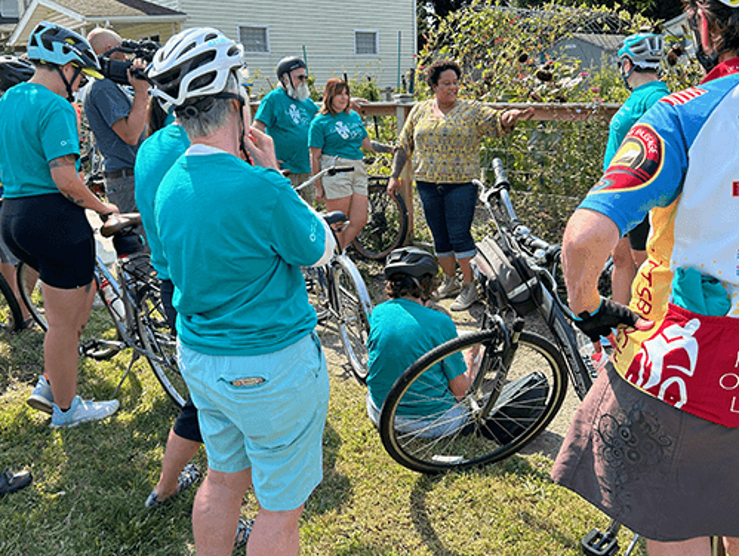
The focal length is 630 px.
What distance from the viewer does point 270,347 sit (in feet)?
6.15

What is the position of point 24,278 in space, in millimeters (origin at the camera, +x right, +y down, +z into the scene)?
(-2861, -1, 5138)

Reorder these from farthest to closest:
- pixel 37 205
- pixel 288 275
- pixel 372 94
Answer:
pixel 372 94 > pixel 37 205 > pixel 288 275

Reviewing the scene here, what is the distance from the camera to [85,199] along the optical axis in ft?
10.8

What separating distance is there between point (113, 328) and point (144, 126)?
192 centimetres

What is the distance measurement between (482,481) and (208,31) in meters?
2.41

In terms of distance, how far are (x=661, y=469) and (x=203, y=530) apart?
146 cm

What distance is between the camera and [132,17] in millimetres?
17586

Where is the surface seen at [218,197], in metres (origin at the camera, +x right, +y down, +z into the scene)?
(-0.42, -0.22, 1.74)

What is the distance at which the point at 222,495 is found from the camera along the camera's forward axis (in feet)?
7.04

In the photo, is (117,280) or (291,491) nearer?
(291,491)

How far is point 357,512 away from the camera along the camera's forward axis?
9.85 ft

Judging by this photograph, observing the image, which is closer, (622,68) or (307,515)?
(307,515)

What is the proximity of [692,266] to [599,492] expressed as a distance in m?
0.64

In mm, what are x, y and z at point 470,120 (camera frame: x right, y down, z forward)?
(789, -1233, 4881)

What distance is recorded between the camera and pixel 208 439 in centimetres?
209

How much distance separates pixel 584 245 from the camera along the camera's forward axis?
4.66 ft

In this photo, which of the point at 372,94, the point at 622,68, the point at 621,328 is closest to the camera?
the point at 621,328

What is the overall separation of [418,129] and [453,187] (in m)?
0.56

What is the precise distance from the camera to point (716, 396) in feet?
4.73

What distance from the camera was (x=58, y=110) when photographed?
3.13m

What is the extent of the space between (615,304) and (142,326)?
318 centimetres

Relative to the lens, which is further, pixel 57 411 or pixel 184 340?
pixel 57 411
